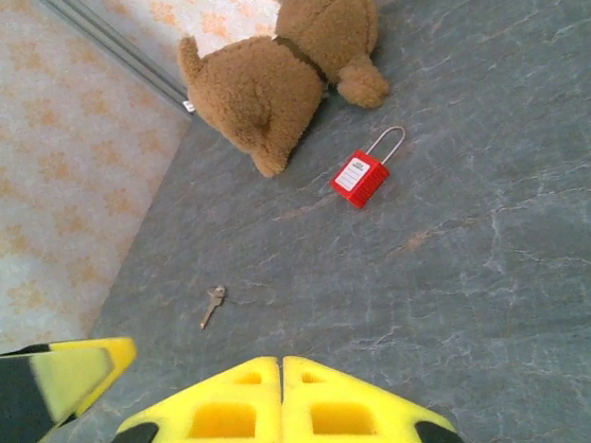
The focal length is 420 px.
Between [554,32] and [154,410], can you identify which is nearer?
[154,410]

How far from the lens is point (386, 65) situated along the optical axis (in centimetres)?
47.7

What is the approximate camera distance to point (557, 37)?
1.121 ft

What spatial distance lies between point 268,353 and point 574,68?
0.344 meters

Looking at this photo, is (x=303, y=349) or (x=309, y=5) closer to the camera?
(x=303, y=349)

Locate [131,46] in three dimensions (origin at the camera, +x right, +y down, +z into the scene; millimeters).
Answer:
(-314, -335, 778)

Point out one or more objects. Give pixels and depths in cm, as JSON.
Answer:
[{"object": "key", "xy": [213, 305], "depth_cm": 47.1}]

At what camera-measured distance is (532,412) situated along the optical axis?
23.4 cm

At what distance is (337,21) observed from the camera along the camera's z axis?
0.449 m

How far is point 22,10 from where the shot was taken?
26.63 inches

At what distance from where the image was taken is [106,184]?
30.13 inches

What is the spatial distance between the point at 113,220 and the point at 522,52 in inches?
27.38

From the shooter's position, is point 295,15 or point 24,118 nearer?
point 295,15

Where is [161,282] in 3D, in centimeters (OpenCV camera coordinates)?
(-19.0, 8.7, 58.3)

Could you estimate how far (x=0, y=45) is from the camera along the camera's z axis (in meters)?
0.652

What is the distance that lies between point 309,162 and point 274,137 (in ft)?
0.165

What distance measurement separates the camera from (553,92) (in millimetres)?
320

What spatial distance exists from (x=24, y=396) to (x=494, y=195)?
0.321 metres
